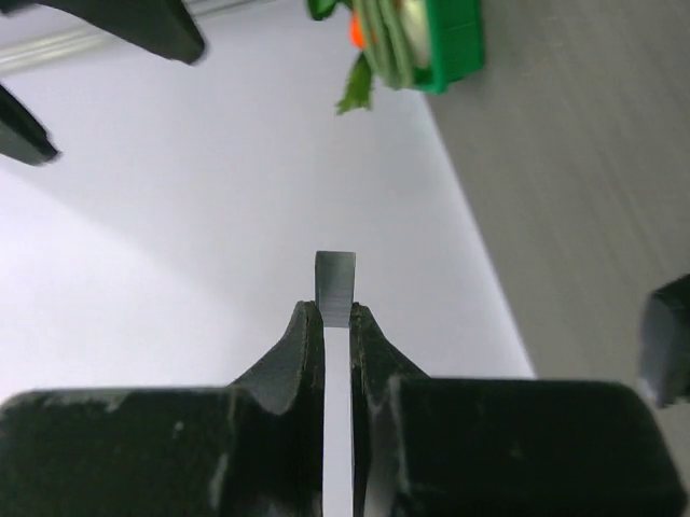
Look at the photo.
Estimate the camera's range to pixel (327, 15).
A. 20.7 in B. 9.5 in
A. 20.7 in
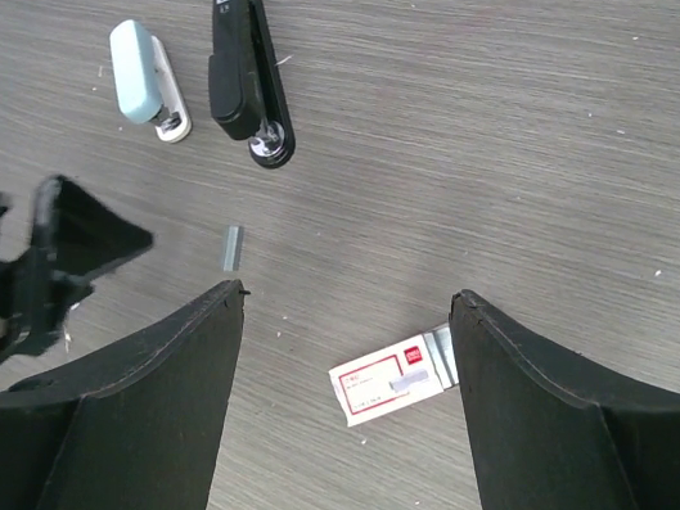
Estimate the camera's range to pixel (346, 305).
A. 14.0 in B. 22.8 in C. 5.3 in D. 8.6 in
A. 14.0 in
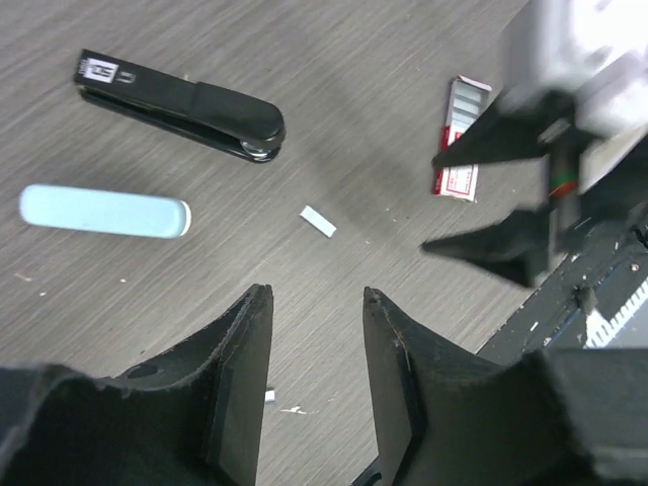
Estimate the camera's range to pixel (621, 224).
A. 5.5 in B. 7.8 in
B. 7.8 in
